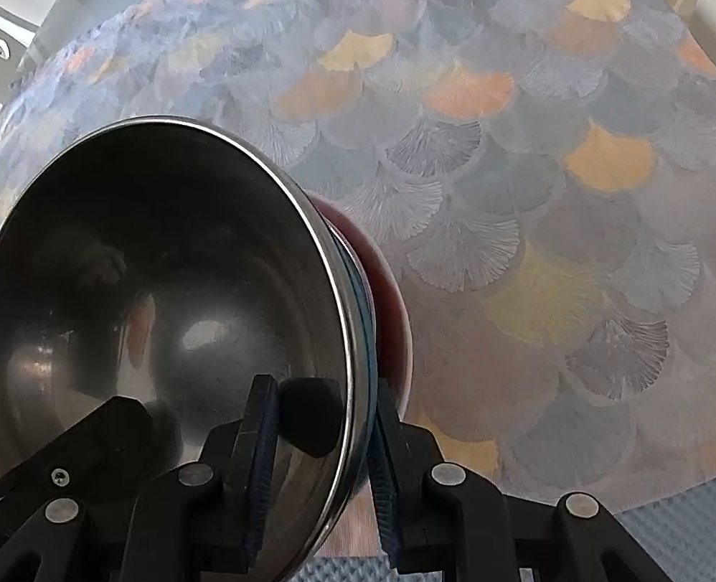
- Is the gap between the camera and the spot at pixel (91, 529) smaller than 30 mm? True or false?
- false
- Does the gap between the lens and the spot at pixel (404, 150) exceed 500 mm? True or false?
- false
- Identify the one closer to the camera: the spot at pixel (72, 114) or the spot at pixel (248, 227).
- Of the spot at pixel (72, 114) and the spot at pixel (248, 227), the lower depth value goes to the spot at pixel (248, 227).
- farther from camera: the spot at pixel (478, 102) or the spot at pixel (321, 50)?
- Seen from the camera, of the spot at pixel (478, 102) and the spot at pixel (321, 50) the further one is the spot at pixel (321, 50).
